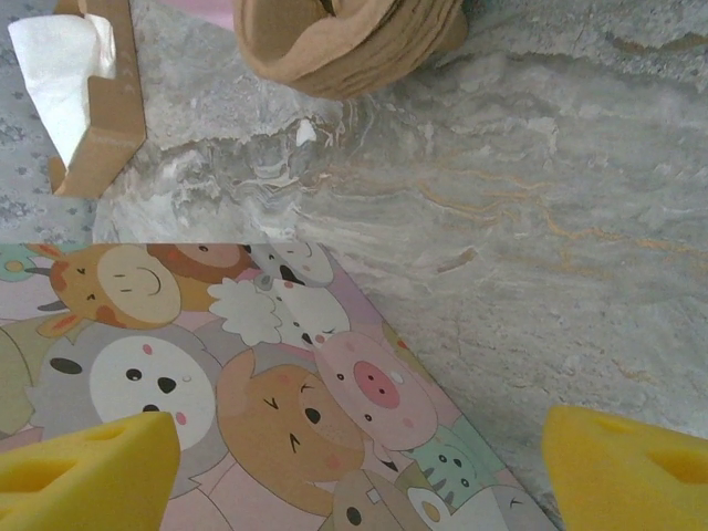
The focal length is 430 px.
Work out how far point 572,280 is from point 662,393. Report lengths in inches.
roughly 2.1 in
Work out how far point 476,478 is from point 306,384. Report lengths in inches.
roughly 3.4 in
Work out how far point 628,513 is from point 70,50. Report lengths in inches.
roughly 25.9 in
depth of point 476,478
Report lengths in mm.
190 mm.
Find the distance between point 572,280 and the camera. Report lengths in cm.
18.2 cm or so.
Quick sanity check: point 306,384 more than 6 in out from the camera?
Yes.
